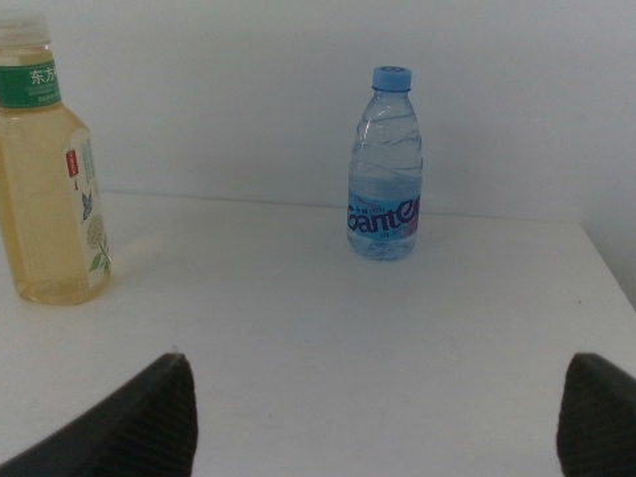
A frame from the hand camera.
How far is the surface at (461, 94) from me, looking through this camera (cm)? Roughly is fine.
Approximately 59 centimeters
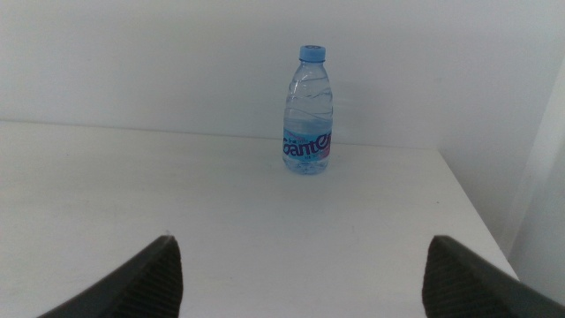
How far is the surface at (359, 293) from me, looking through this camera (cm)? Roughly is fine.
Approximately 36 centimeters
